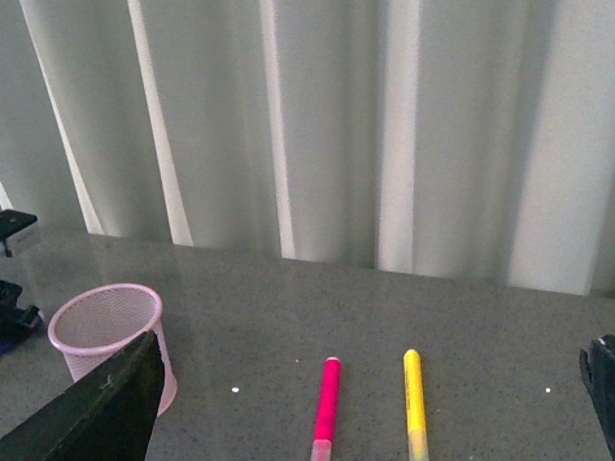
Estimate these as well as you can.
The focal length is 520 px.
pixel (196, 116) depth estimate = 64.5 cm.
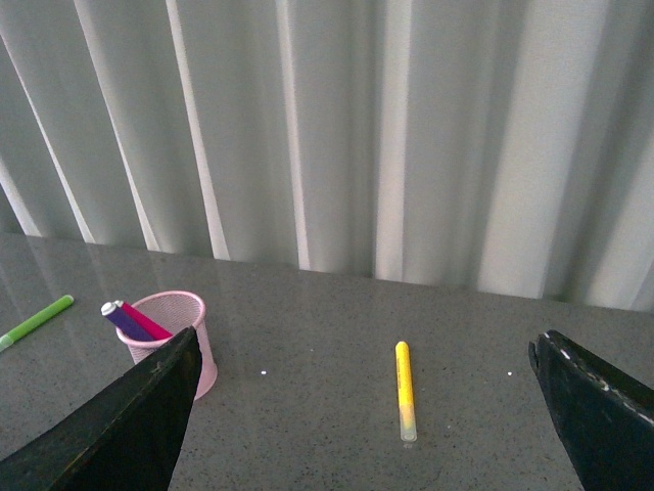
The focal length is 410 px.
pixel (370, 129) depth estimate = 59.4 cm.
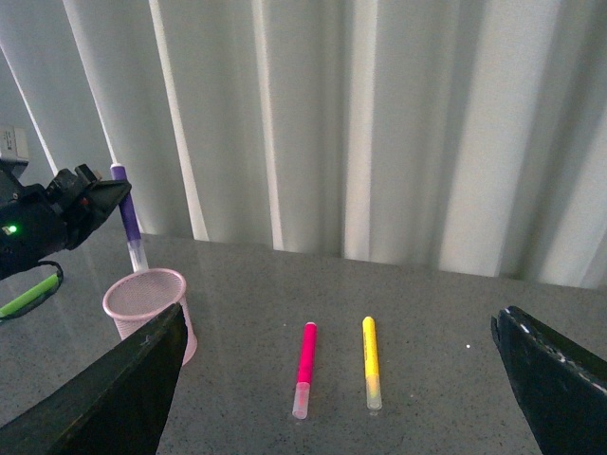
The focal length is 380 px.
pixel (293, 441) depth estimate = 37.7 cm.
